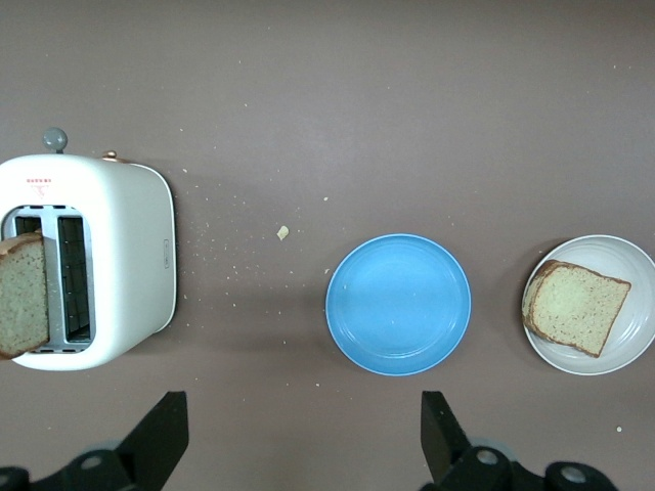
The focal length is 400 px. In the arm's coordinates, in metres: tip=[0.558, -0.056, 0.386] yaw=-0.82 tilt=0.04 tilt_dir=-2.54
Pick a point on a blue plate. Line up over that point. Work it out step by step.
Blue plate: pixel (399, 294)
Spot straight below the gripper: (325, 257)
Gap right in the image: about 0.102 m
Gap up in the image: about -0.053 m
Image right, in the arm's axes = (cos(yaw), sin(yaw)) = (cos(-0.82), sin(-0.82)) = (0.682, -0.731)
Image up, in the arm's axes = (-sin(yaw), cos(yaw)) = (0.731, 0.682)
Move = gap right * image right + gap up * image up = 0.102 * (0.682, -0.731) + (-0.053) * (0.731, 0.682) = (0.031, -0.111) m
Target = tip + move = (0.558, -0.056) + (0.031, -0.111) = (0.589, -0.167) m
Length of the move = sqrt(0.031^2 + (-0.111)^2) = 0.115 m
Already lined up (within 0.02 m)? 0.115 >= 0.02, so no
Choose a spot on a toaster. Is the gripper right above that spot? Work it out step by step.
Toaster: pixel (103, 215)
Spot straight below the gripper: (325, 257)
Gap right in the image: about -0.216 m
Gap up in the image: about 0.069 m
Image right, in the arm's axes = (cos(yaw), sin(yaw)) = (cos(-0.82), sin(-0.82)) = (0.682, -0.731)
Image up, in the arm's axes = (-sin(yaw), cos(yaw)) = (0.731, 0.682)
Move = gap right * image right + gap up * image up = -0.216 * (0.682, -0.731) + 0.069 * (0.731, 0.682) = (-0.097, 0.205) m
Target = tip + move = (0.558, -0.056) + (-0.097, 0.205) = (0.461, 0.149) m
Length of the move = sqrt((-0.097)^2 + 0.205^2) = 0.227 m
Lined up (within 0.02 m)? 0.227 >= 0.02, so no
